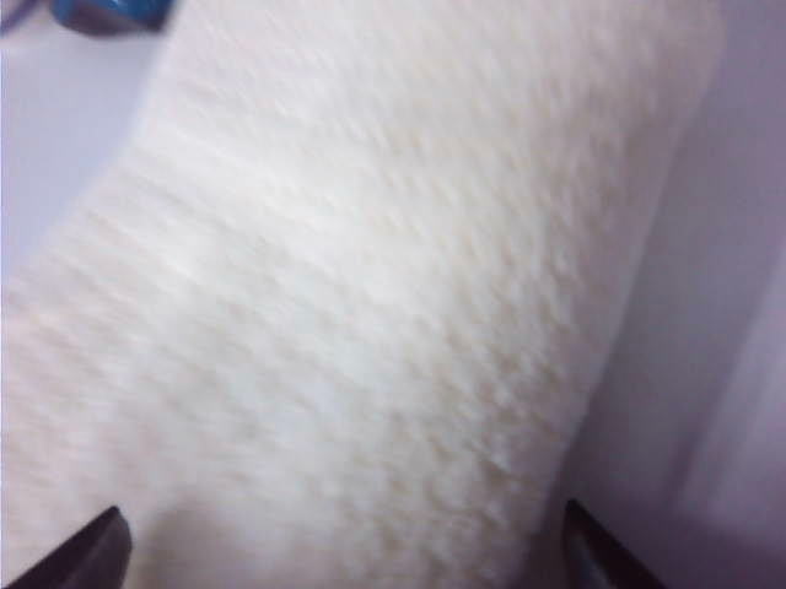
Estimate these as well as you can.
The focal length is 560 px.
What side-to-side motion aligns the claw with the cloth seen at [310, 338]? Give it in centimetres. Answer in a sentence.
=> Lining my fingers up with the cloth takes a sideways move of 1.2 centimetres to the left.
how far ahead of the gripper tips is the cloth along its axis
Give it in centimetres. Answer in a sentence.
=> The forward distance from the fingertips along the approach axis to the cloth is 3.6 centimetres.
